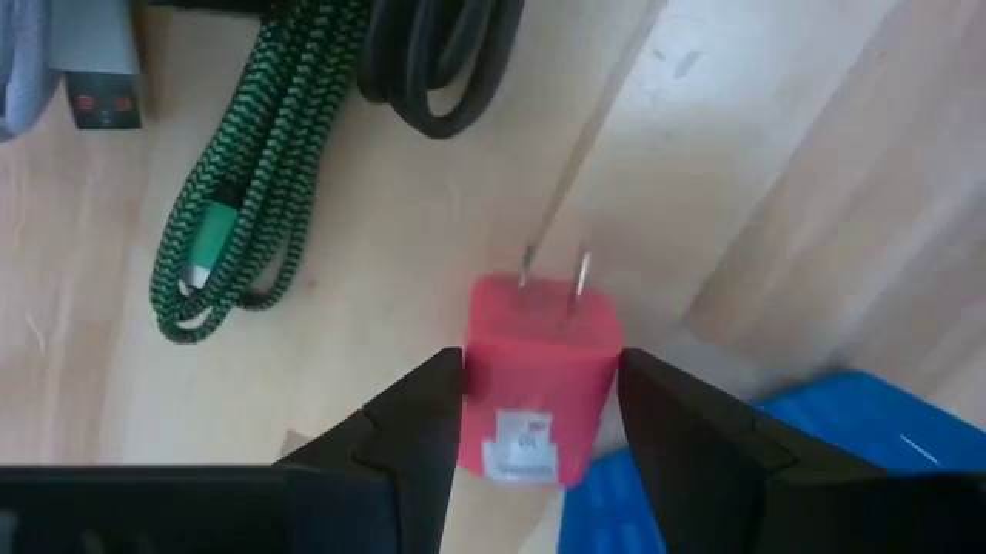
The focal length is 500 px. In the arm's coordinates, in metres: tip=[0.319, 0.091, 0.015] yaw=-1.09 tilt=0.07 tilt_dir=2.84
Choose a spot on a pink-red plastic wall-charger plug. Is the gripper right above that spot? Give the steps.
Pink-red plastic wall-charger plug: pixel (538, 377)
Spot straight below the gripper: (542, 366)
Gap right in the image: about -0.001 m
Gap up in the image: about 0.003 m
Image right, in the arm's axes = (cos(yaw), sin(yaw)) = (cos(-1.09), sin(-1.09)) = (0.462, -0.887)
Image up, in the arm's axes = (-sin(yaw), cos(yaw)) = (0.887, 0.462)
Move = gap right * image right + gap up * image up = -0.001 * (0.462, -0.887) + 0.003 * (0.887, 0.462) = (0.002, 0.002) m
Target = tip + move = (0.319, 0.091) + (0.002, 0.002) = (0.321, 0.093) m
Length of the move = sqrt(0.002^2 + 0.002^2) = 0.003 m
Lined up (within 0.02 m)? 0.003 < 0.02, so yes
